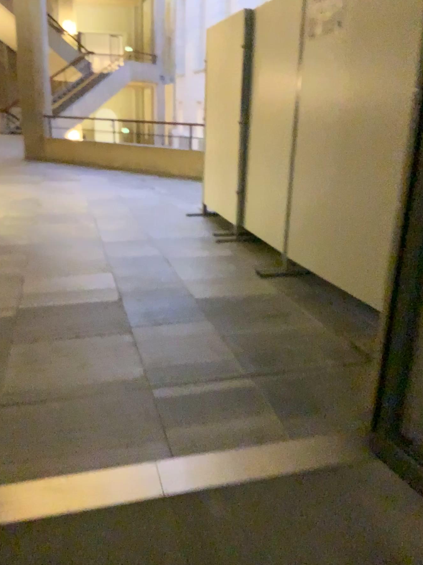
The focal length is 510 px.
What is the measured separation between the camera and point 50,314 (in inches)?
115

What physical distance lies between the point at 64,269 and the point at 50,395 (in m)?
1.75

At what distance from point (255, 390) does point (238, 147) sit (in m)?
2.94

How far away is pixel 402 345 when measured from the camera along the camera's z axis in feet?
5.42

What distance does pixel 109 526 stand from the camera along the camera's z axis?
1.46 metres

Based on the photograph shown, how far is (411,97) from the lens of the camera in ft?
5.66

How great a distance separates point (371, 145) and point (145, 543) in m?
2.17

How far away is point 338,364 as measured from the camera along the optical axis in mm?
2440

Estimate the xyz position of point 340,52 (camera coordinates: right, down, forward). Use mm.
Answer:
(739, -1314, 2889)

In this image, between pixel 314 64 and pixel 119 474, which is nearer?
pixel 119 474

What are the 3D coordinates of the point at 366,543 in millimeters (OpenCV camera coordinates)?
(431, 722, 1435)

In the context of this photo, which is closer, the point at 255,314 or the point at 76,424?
the point at 76,424

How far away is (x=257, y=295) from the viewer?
3.33 meters

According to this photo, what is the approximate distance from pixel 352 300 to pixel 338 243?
363 millimetres

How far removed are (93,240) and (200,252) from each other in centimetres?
98

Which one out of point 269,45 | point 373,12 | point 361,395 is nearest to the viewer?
point 361,395

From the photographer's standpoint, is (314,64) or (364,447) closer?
(364,447)

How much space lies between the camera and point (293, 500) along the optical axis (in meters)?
1.58

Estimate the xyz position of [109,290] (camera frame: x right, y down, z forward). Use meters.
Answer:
(-0.66, 0.05, 3.33)

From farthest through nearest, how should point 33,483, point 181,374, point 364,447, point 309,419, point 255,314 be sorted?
1. point 255,314
2. point 181,374
3. point 309,419
4. point 364,447
5. point 33,483

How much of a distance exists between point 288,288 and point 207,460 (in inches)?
76.3

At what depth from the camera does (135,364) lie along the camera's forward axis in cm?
238

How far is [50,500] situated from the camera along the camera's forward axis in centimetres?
158
